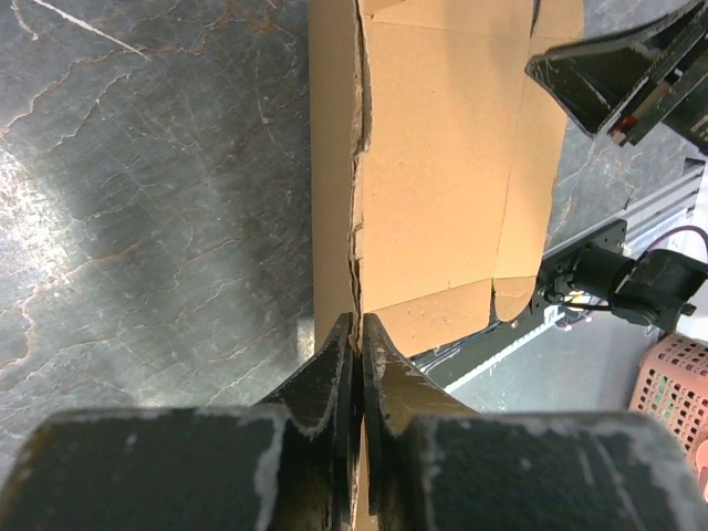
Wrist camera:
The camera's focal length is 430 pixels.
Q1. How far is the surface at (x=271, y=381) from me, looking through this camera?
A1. around 391mm

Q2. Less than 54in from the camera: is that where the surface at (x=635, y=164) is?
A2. yes

